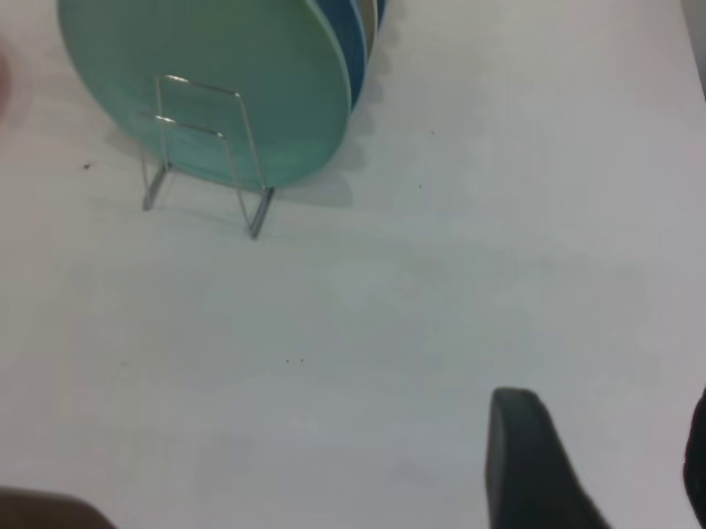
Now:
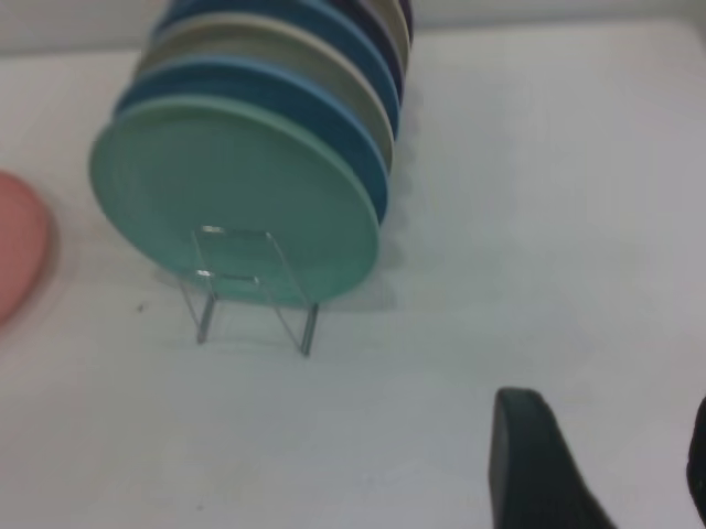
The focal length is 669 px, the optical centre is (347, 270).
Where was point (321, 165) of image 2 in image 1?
[303, 24]
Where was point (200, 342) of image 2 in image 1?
[145, 209]
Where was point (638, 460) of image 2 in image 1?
[561, 373]
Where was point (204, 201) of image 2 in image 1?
[174, 50]
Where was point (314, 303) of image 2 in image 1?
[270, 188]
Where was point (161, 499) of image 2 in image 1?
[86, 350]
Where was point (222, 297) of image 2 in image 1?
[175, 168]
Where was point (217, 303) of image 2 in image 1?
[169, 174]
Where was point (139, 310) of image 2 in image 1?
[86, 168]
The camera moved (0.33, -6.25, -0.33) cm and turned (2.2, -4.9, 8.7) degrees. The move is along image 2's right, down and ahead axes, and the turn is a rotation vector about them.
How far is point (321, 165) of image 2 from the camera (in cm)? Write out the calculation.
Same point in image 1: (303, 24)
Lens distortion: small
Without the rotation = (303, 24) rotated by (-2.2, 4.9, -8.7) degrees = (326, 59)
Parallax in y = 59 − 165 = -106 px
Pixels from centre = 59 − 270 = -211 px
Depth = (focal length × move down − pixels from centre × move ahead) / parallax = (669 × (-6.25) − (-211) × (-0.33)) / (-106) = (-4181.25 − 69.63) / (-106) = -4250.88 / (-106) = 40.1 cm
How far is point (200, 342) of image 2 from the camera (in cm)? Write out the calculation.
Same point in image 1: (145, 209)
Lens distortion: small
Without the rotation = (145, 209) rotated by (-2.2, 4.9, -8.7) degrees = (201, 262)
Parallax in y = 262 − 342 = -80 px
Pixels from centre = 262 − 270 = -8 px
Depth = (focal length × move down − pixels from centre × move ahead) / parallax = (669 × (-6.25) − (-8) × (-0.33)) / (-80) = (-4181.25 − 2.64) / (-80) = -4183.89 / (-80) = 52.3 cm
